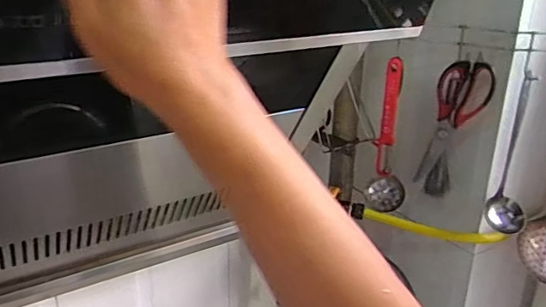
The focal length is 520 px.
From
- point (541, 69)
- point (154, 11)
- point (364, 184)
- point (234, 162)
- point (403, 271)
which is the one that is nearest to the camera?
point (154, 11)

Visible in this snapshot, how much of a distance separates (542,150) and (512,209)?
102 millimetres

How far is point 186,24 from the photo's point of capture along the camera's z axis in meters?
0.29

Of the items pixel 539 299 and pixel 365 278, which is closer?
pixel 365 278

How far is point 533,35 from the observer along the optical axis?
0.72 meters

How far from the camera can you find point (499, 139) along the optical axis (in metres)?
0.78

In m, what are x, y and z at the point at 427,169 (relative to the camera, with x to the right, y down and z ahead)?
(0.248, 0.025, 0.829)

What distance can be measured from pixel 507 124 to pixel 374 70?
0.24 m

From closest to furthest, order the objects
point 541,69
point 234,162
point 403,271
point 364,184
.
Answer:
point 234,162 < point 541,69 < point 364,184 < point 403,271

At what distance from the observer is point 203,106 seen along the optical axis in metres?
0.29

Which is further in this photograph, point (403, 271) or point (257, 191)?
point (403, 271)

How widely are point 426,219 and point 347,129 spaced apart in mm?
209

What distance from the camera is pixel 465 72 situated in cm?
75.0

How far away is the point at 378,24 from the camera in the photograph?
1.33 m

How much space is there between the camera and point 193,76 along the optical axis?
0.29 metres

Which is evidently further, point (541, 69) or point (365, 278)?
point (541, 69)

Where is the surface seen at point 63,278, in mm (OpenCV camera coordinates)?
(-315, 187, 776)

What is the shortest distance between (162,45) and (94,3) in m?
0.04

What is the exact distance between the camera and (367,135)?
0.84m

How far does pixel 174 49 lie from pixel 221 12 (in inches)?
2.09

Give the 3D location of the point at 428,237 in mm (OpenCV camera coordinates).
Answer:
(264, 142, 877)

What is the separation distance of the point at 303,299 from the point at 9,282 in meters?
0.61

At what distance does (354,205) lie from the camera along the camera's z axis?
0.86m
